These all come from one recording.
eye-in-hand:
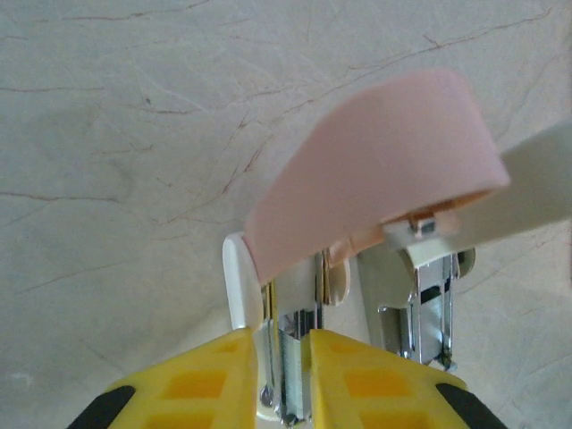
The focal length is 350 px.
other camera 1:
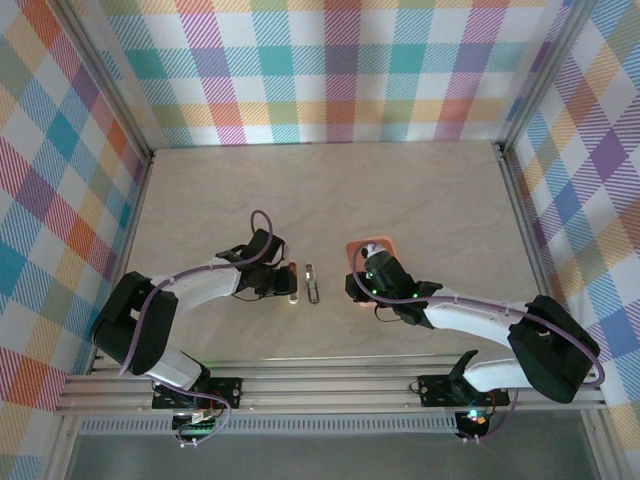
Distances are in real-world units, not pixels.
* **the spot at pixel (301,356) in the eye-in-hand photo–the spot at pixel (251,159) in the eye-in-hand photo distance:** 5.5 cm
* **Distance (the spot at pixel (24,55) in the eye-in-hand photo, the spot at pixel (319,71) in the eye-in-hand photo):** 7.3 cm
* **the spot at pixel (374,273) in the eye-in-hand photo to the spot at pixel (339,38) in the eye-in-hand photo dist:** 7.4 cm
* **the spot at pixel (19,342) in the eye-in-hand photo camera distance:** 8.5 cm
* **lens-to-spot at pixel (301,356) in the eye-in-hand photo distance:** 9.1 cm
